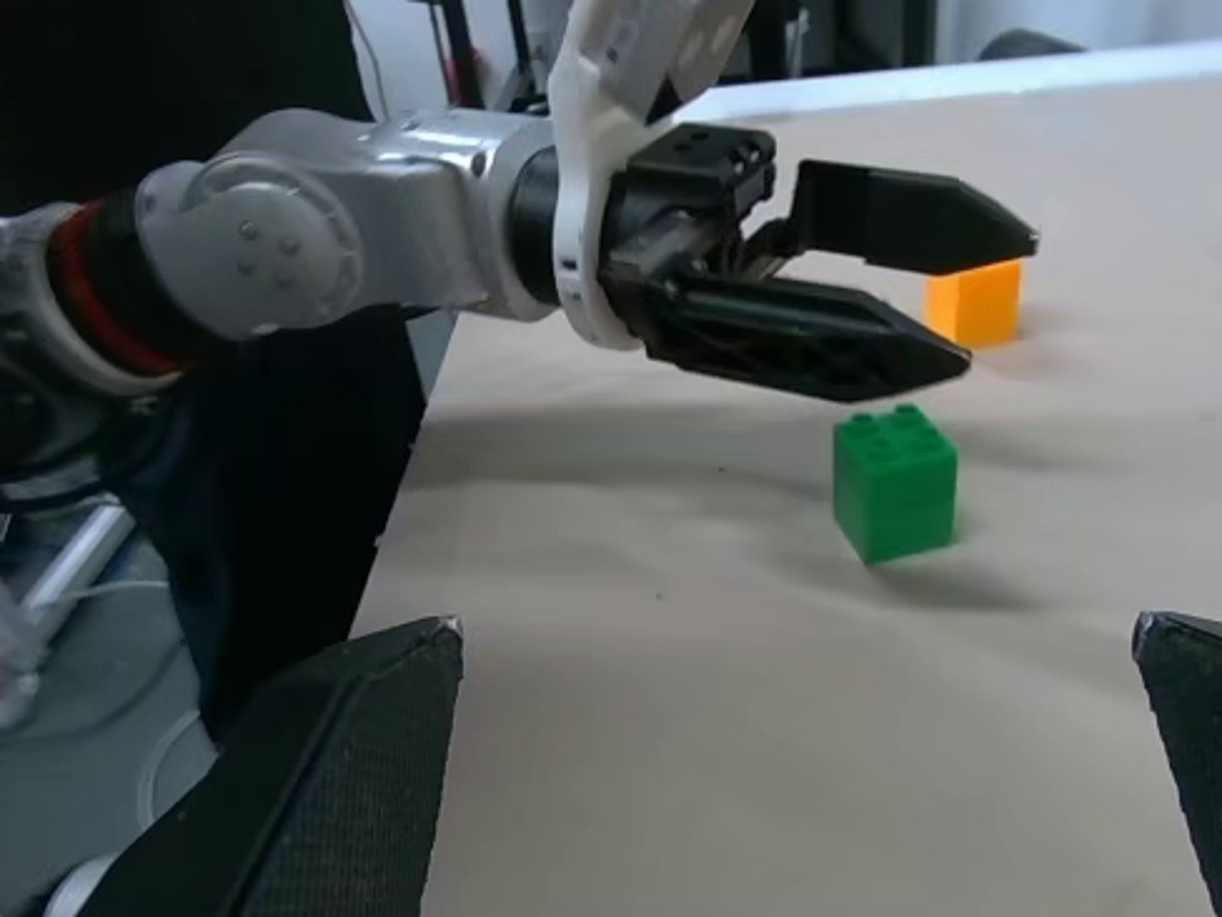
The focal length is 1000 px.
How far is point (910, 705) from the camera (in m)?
0.262
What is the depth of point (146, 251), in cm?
29.6
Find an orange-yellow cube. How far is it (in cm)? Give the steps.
Position in the image: (975, 304)
Edges: (925, 305), (1020, 305)
Span in the image = 1020 - 925 = 95 px
Physical span ~ 4.0 cm
Distance from the camera = focal length * physical span / span in the image = 1000 * 4.0 / 95 = 42.1 cm
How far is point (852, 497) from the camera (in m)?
0.308
